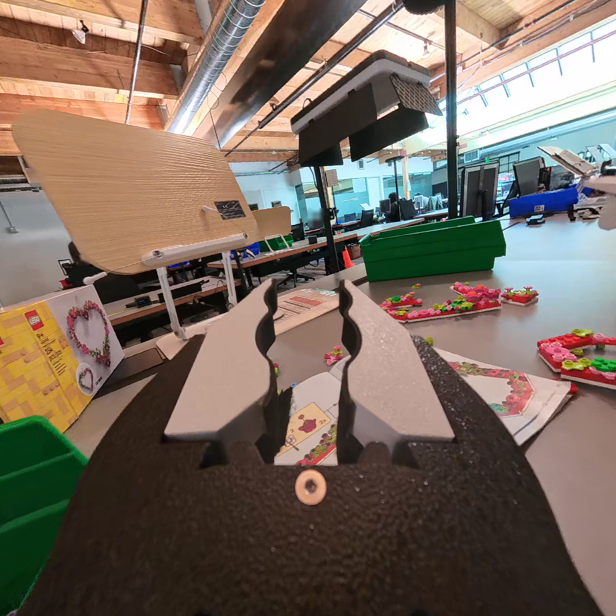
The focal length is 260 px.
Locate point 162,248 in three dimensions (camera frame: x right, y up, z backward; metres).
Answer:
(-0.223, 0.091, -0.396)

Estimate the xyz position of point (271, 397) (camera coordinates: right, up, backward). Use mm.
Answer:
(-10, -25, -72)

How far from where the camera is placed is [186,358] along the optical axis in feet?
0.273

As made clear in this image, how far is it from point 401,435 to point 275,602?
3.9cm

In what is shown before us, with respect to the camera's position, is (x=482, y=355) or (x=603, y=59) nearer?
(x=482, y=355)

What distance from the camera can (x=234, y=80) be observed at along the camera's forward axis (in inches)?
128.86

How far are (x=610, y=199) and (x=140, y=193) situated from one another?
0.664 m

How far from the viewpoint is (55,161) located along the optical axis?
1.101 feet

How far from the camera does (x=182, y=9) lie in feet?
8.878

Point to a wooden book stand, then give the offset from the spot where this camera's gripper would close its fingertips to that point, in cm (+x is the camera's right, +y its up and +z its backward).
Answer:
(133, 196), offset (-27.0, 15.7, -24.8)

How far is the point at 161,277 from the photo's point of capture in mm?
438

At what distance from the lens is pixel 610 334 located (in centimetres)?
26.8

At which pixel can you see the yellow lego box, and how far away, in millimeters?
(50, 353), 296 millimeters

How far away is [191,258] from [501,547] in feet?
1.590

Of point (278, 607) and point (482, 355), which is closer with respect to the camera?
point (278, 607)

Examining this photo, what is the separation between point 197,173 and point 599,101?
7543 millimetres

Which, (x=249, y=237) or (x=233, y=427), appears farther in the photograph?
(x=249, y=237)

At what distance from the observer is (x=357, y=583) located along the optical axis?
0.039 metres

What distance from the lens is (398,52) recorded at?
4.419 meters

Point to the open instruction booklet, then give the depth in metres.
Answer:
[506, 400], 0.212 metres
